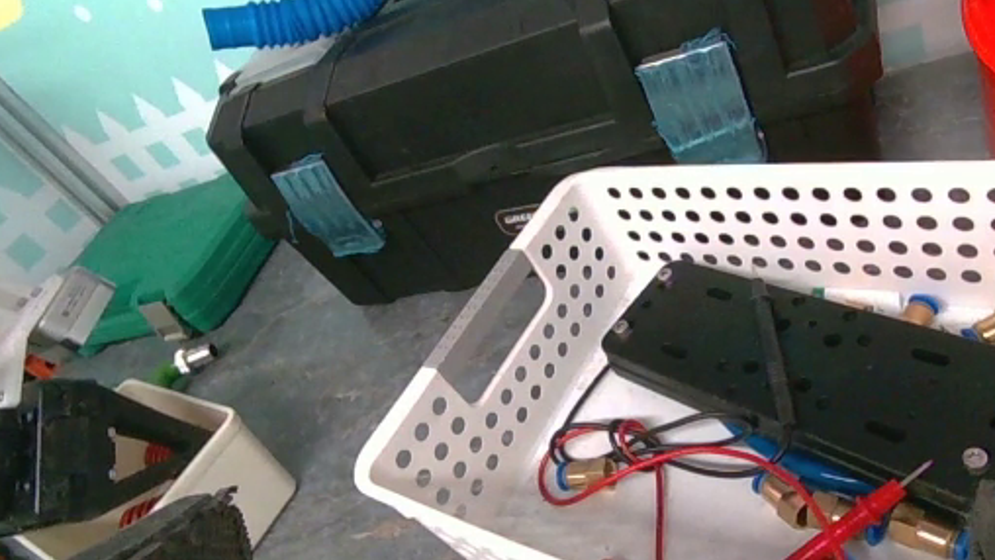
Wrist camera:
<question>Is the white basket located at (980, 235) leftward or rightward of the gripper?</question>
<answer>right</answer>
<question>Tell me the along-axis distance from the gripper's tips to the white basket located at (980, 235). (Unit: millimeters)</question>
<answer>225</answer>
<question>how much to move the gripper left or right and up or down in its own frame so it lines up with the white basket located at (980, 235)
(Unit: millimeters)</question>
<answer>right 165, down 62</answer>
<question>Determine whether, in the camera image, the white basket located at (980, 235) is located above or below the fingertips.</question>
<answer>above</answer>
